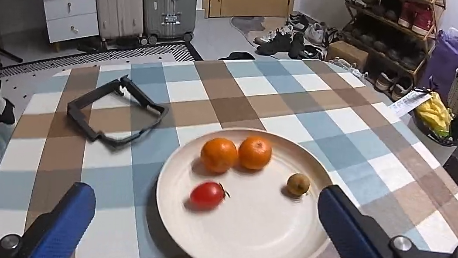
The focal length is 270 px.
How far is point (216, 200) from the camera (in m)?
0.298
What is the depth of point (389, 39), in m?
1.562
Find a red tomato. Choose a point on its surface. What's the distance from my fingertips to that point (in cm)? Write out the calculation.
Where the fingertips would meet: at (205, 177), depth ≈ 13.1 cm
Red tomato: at (207, 194), depth ≈ 29.7 cm
Forward = object depth - fingertip depth = 29.7 - 13.1 = 16.6 cm
Right of the fingertips ≈ 0.2 cm
Down from the fingertips ≈ 6.6 cm
Straight-line distance = √(forward² + right² + down²) = √(16.6² + 0.2² + 6.6²) = 17.9 cm
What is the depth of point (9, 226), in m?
0.250
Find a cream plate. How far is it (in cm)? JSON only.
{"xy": [260, 234], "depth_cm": 28.3}
